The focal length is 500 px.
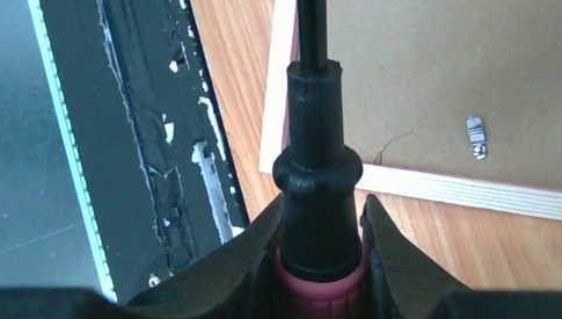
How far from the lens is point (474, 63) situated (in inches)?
9.95

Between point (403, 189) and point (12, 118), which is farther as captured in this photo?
point (12, 118)

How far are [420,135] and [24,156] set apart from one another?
0.306 meters

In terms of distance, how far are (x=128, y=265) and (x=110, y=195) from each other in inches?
2.01

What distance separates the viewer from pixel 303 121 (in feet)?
0.308

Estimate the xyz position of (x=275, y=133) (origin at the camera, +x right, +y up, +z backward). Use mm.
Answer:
(-2, 15, -299)

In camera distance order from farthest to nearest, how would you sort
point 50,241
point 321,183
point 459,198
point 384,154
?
1. point 50,241
2. point 384,154
3. point 459,198
4. point 321,183

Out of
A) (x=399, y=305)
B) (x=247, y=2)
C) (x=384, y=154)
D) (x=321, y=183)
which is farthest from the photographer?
(x=247, y=2)

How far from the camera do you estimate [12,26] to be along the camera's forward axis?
1.325ft

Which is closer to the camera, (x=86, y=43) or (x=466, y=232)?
(x=466, y=232)

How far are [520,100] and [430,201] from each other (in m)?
0.075

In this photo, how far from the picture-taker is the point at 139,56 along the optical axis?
0.358 m

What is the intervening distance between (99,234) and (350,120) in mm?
212

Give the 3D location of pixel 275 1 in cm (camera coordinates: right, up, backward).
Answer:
(-0.3, 9.8, -31.1)

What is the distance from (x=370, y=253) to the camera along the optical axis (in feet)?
0.349

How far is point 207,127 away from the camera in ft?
1.117

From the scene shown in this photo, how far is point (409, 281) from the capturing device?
0.082 meters

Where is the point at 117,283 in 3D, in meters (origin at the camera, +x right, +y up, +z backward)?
(-0.115, -0.089, -0.380)

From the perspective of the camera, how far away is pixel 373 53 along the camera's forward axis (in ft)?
0.907

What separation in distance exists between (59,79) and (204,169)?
5.38 inches

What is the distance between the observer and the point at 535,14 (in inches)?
9.36

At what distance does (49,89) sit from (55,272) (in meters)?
0.137

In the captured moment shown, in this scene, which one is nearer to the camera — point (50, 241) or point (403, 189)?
point (403, 189)
